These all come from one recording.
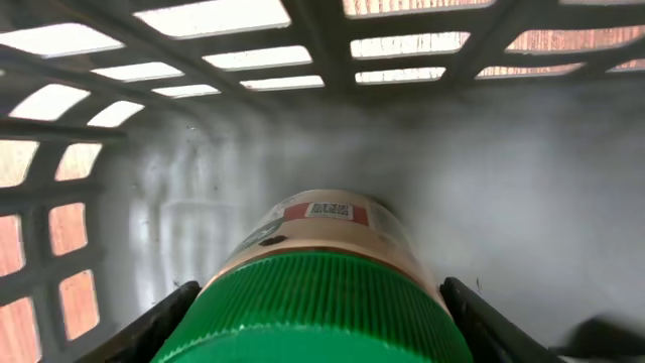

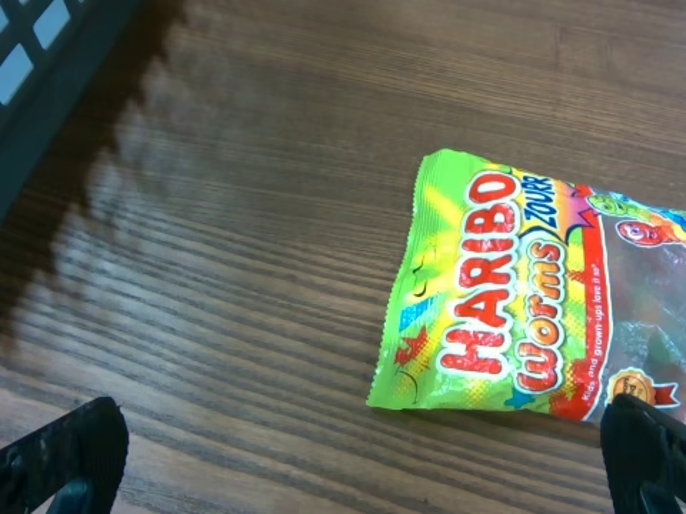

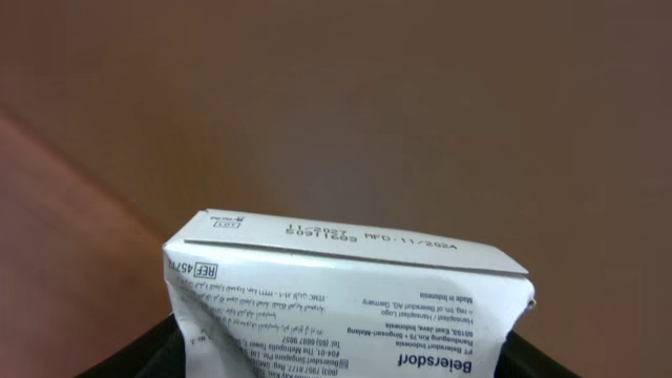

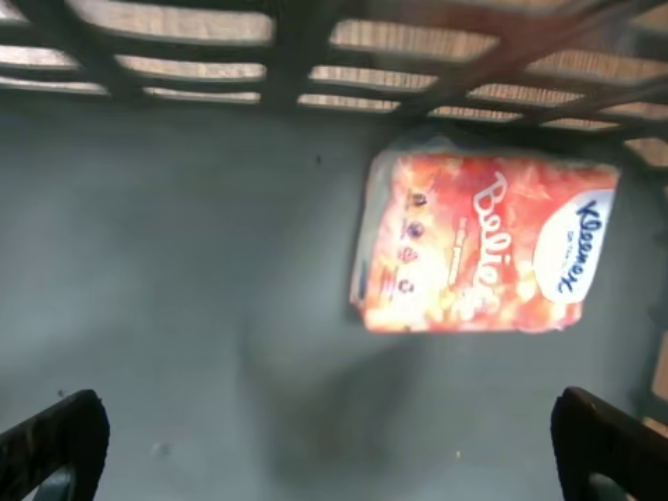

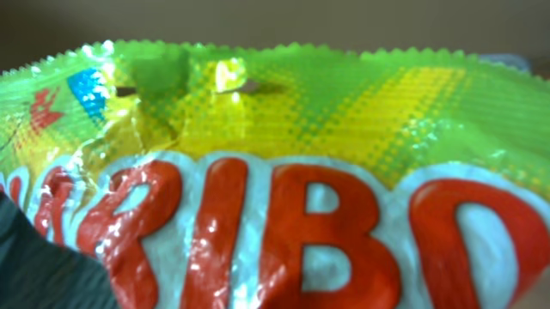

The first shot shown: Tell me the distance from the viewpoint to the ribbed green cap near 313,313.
2 in
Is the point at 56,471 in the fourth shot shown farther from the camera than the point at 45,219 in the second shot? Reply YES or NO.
NO
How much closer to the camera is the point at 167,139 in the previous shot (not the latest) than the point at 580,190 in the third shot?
2 in
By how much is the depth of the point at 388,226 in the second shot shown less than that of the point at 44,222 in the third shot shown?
2 in
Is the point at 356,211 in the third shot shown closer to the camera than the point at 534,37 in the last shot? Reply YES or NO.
YES
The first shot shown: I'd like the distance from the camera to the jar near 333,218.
4 in
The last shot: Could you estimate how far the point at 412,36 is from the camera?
15 in
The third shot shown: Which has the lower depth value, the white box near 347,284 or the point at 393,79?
the white box near 347,284
